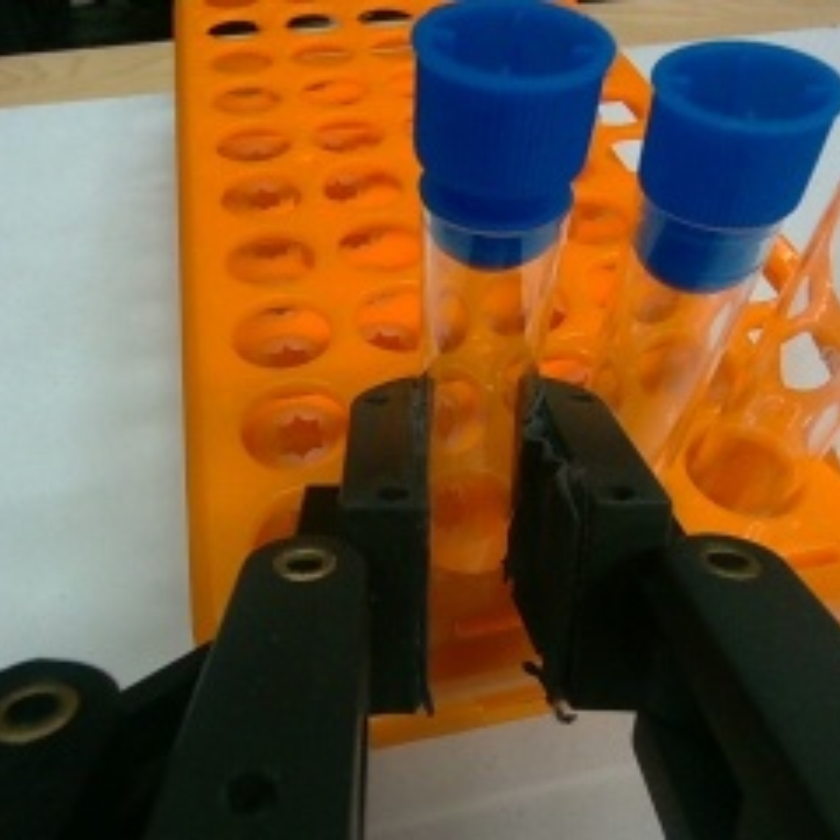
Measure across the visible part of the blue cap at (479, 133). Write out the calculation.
Physical size ≈ 1.3 cm
Opposite edges: (414, 133), (589, 133)
Apparent size = 589 - 414 = 175 px
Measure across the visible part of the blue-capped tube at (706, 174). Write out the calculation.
Physical size ≈ 3.3 cm
Opposite edges: (613, 370), (768, 45)
Apparent size = √((768 - 613)² + (370 - 45)²) = 360 px
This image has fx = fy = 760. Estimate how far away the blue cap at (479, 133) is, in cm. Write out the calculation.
Depth = focal length · physical size / apparent size = 760 · 1.3 / 175 = 5.6 cm
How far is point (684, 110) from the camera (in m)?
0.055
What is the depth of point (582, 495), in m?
0.075
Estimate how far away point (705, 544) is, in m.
0.074
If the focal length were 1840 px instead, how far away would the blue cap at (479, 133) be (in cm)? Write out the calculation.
Depth = focal length · physical size / apparent size = 1840 · 1.3 / 175 = 13.7 cm
